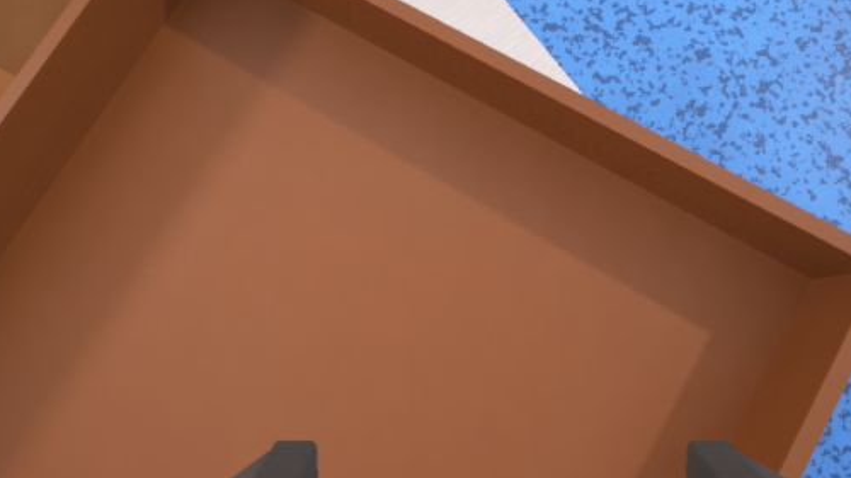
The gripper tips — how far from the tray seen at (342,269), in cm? 13.4
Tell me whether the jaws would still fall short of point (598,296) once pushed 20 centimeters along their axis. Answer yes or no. No
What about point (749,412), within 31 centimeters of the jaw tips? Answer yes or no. Yes
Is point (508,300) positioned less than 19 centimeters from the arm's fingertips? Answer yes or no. Yes
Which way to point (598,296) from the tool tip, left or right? right
